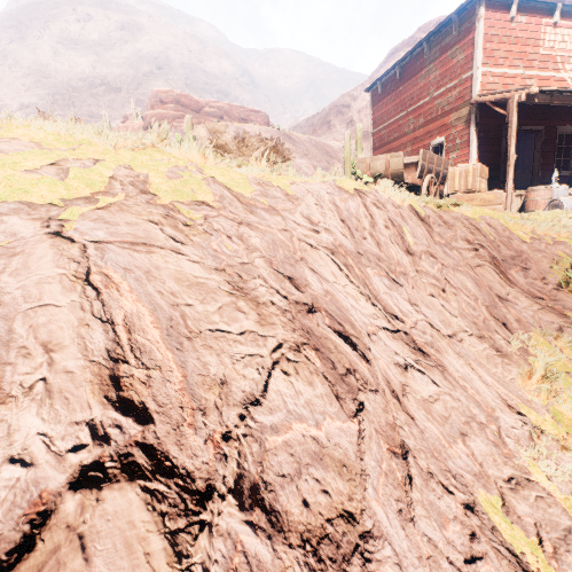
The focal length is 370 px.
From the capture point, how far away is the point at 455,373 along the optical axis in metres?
3.07

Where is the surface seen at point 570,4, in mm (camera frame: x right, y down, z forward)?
(9581, -9412, 12668)

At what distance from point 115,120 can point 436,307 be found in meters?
78.7

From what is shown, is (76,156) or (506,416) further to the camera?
(76,156)

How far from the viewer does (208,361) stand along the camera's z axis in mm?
1569

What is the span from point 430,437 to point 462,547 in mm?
660

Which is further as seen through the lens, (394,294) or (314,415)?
(394,294)

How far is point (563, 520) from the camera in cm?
200

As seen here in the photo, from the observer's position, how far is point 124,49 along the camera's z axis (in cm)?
8405

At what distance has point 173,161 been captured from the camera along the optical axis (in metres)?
4.23

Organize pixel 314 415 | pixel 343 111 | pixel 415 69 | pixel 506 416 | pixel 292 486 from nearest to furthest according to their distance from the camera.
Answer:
pixel 292 486 < pixel 314 415 < pixel 506 416 < pixel 415 69 < pixel 343 111

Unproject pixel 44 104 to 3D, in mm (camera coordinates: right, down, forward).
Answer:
(-44361, -33004, 73340)

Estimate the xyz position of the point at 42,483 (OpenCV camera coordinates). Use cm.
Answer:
(-67, 55, 101)

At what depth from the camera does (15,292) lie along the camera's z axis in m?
1.43

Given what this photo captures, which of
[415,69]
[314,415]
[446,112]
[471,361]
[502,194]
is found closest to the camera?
[314,415]

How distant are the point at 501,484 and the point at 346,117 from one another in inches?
2432

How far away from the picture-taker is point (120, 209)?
8.13ft

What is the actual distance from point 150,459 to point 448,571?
4.41 ft

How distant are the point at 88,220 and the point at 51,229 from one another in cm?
25

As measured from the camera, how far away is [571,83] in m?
13.3

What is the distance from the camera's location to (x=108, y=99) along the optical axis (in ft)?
237

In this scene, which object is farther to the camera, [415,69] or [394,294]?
[415,69]

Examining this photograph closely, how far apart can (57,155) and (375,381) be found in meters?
2.86
